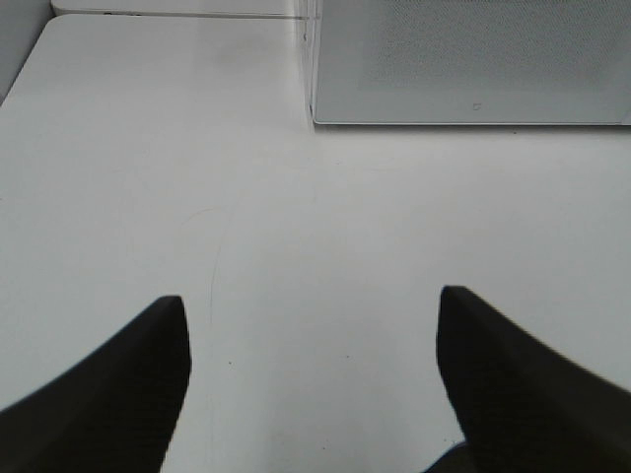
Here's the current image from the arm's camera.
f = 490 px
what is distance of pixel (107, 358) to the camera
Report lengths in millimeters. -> 89 millimeters from the camera.
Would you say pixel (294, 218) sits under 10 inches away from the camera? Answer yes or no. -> no
